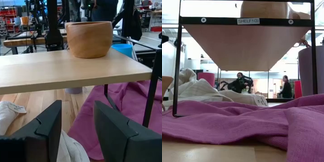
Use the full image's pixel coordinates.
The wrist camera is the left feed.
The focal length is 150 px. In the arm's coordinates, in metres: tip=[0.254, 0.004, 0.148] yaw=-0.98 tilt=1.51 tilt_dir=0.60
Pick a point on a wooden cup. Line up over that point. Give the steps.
Wooden cup: pixel (89, 38)
Where the gripper would land: (81, 133)
Error right in the picture ≈ 0.033 m
Error up in the picture ≈ 0.187 m
Picture right, in the arm's axes = (cos(yaw), sin(yaw)) = (cos(-0.98), sin(-0.98)) = (0.557, -0.830)
Picture up, in the arm's axes = (-sin(yaw), cos(yaw)) = (0.830, 0.557)
Move = error right × picture right + error up × picture up = 0.033 × (0.557, -0.830) + 0.187 × (0.830, 0.557) = (0.174, 0.077) m
New position = tip + move = (0.254, 0.004) + (0.174, 0.077) = (0.428, 0.081) m
Distance to move = √(0.174² + 0.077²) = 0.190 m
Lined up to begin with (within 0.02 m)? 0.190 ≥ 0.02, so no
